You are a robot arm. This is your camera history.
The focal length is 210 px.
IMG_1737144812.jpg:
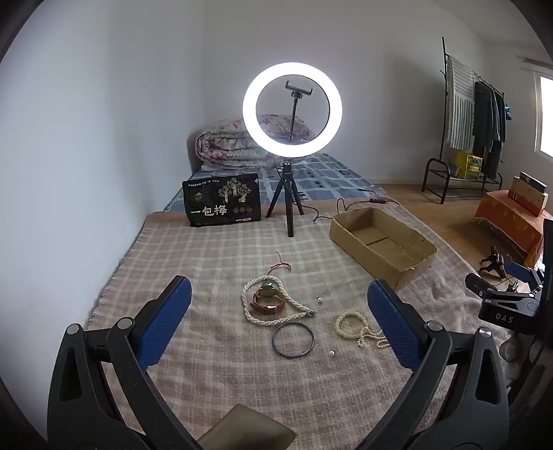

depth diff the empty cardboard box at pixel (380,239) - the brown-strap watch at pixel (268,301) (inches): 6
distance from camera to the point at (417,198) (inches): 67
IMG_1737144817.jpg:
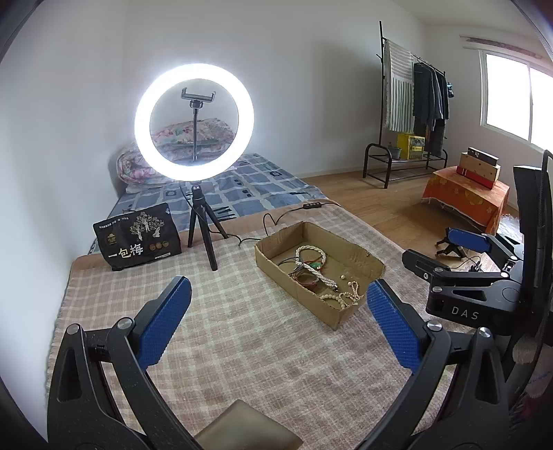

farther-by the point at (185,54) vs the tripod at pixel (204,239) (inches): 25
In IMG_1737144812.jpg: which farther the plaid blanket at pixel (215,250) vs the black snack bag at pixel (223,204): black snack bag
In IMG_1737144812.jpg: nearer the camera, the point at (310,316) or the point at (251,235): point at (310,316)
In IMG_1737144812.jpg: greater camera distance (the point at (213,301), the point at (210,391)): point at (213,301)
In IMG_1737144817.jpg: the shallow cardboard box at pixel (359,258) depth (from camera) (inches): 18
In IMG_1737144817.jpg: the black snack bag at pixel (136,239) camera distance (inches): 19
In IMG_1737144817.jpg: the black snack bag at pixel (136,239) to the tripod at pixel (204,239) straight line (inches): 8
